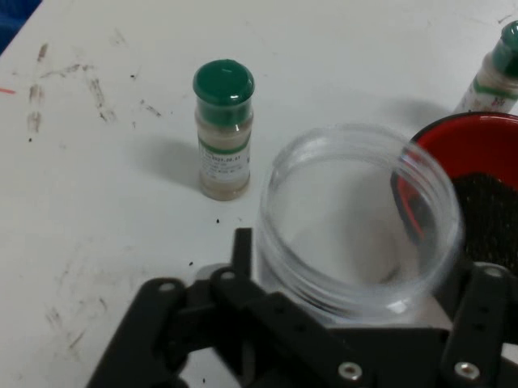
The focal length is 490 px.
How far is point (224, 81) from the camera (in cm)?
28.8
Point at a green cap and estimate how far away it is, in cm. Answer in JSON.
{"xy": [223, 85], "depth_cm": 28.7}
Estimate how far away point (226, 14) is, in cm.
48.1
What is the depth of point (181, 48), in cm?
45.1
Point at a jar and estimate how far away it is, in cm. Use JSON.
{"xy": [337, 246], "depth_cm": 32.9}
